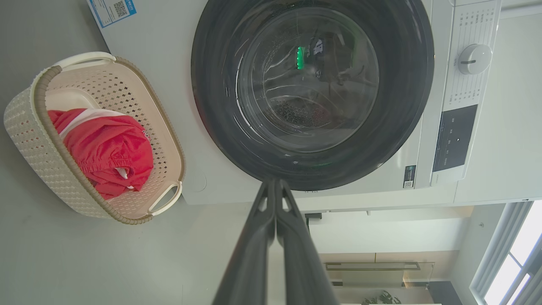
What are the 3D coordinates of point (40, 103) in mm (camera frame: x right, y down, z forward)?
(-288, -56, 247)

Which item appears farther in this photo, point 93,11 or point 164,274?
point 164,274

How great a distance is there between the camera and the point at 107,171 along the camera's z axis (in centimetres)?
37.7

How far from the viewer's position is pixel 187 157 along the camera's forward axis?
1.846ft

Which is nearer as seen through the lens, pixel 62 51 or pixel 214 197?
pixel 62 51

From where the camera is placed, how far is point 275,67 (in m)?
0.48

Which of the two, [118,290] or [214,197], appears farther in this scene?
[214,197]

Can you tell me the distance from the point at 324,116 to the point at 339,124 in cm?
3.8

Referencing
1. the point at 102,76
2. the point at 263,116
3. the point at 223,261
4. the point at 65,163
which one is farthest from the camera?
the point at 223,261

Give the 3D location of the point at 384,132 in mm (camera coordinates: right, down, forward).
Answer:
(232, -32, 427)

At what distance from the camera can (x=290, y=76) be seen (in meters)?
0.49

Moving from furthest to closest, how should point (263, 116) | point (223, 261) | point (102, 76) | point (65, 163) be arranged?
1. point (223, 261)
2. point (263, 116)
3. point (102, 76)
4. point (65, 163)

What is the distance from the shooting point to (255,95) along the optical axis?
497 millimetres

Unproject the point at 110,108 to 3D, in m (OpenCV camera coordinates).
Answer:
(-0.344, -0.086, 0.439)

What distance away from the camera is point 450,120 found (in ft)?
1.31

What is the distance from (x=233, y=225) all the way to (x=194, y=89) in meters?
0.80

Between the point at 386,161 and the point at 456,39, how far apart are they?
0.804ft

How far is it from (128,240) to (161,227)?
0.11 metres

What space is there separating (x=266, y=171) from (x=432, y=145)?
36.1 centimetres

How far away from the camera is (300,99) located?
50.0 centimetres

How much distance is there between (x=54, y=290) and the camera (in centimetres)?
32.3

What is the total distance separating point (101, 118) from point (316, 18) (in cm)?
44.3

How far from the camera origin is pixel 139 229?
51.3 centimetres
